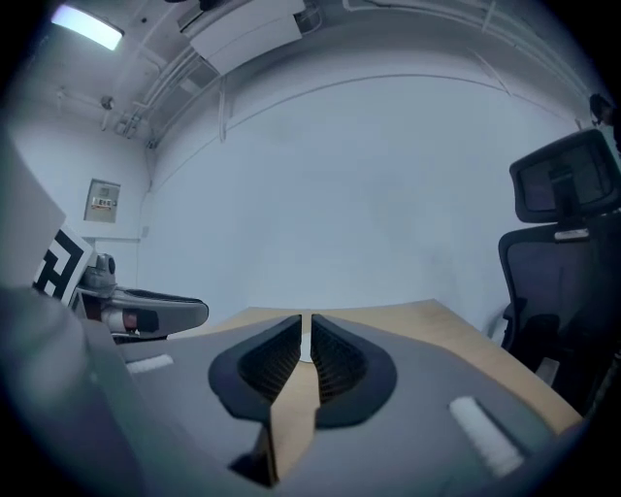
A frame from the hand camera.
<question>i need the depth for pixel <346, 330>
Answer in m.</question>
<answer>~0.079 m</answer>
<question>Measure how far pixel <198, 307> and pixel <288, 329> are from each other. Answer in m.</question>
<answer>~0.154 m</answer>
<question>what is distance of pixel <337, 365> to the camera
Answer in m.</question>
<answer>~0.070 m</answer>
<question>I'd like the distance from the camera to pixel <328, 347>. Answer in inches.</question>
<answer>~3.1 in</answer>
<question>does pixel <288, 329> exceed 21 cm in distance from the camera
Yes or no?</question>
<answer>no</answer>
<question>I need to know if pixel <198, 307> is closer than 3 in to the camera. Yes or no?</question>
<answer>no</answer>
